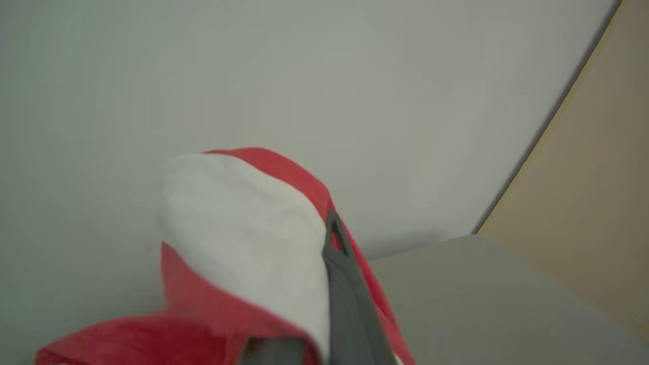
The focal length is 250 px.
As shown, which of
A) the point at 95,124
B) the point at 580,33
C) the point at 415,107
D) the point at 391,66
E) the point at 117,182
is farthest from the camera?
the point at 580,33

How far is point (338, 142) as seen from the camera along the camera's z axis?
1.256 feet

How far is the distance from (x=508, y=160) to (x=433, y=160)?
0.33 meters

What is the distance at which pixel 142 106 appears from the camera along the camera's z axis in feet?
0.81

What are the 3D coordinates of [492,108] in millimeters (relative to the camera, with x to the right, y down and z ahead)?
(355, -197, 499)

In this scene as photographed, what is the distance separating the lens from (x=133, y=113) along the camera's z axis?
248 millimetres

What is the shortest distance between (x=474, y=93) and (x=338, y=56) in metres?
0.30

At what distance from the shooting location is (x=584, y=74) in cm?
57.0

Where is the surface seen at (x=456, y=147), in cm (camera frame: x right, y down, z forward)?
(28.4, -11.9, 51.9)

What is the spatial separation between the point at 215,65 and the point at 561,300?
0.67 meters

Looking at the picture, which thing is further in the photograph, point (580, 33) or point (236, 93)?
point (580, 33)

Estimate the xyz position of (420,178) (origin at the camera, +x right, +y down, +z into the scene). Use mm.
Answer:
(209, -53, 527)

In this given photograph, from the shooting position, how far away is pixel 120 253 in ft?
1.08

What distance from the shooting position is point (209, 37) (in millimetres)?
240

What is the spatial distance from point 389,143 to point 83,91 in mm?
401

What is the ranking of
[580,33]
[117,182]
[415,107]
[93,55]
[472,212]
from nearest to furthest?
[93,55]
[117,182]
[415,107]
[580,33]
[472,212]

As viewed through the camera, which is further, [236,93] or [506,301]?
[506,301]

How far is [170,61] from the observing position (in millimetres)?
237

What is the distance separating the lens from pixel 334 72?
0.32 meters

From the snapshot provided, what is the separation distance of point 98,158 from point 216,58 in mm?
167

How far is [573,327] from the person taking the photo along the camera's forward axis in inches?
14.46

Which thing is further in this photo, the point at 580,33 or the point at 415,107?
the point at 580,33

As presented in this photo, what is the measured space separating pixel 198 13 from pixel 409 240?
0.64m
